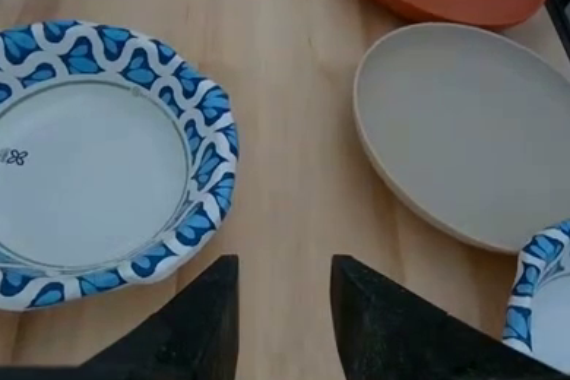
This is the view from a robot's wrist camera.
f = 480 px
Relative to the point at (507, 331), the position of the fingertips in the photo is higher.
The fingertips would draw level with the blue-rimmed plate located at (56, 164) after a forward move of 18.6 cm.
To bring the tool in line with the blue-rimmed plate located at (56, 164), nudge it left.
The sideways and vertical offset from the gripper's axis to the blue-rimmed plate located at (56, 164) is 13.0 cm left and 2.4 cm down.
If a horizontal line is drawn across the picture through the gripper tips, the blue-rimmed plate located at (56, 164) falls above it.
